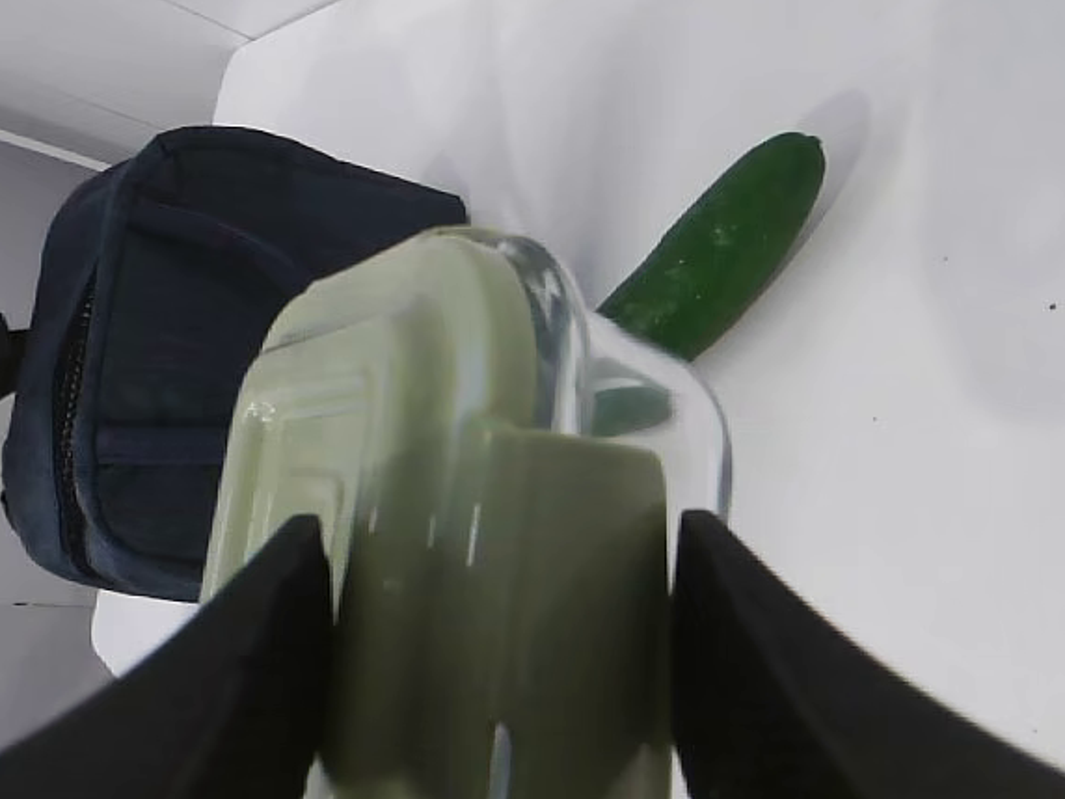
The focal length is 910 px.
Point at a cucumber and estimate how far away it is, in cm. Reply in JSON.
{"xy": [715, 250], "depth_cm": 34.1}
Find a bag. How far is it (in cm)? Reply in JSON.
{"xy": [187, 326], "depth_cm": 40.8}
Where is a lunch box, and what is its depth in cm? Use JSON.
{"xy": [466, 587], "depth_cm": 10.4}
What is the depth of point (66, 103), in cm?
120.4
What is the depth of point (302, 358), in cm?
15.4
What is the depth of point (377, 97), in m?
0.67
